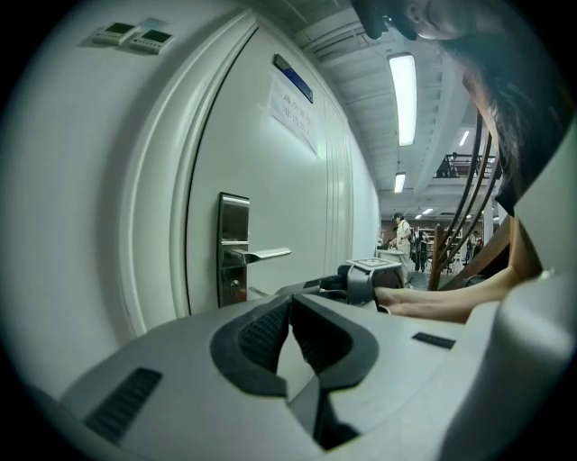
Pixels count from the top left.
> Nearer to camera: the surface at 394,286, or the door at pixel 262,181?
surface at 394,286
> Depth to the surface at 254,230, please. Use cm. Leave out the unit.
33.2
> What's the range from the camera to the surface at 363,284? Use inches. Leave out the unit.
5.4
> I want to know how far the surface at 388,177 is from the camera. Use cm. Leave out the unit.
283.6
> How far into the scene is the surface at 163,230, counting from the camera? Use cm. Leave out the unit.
17.5
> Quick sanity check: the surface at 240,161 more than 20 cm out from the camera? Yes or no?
yes
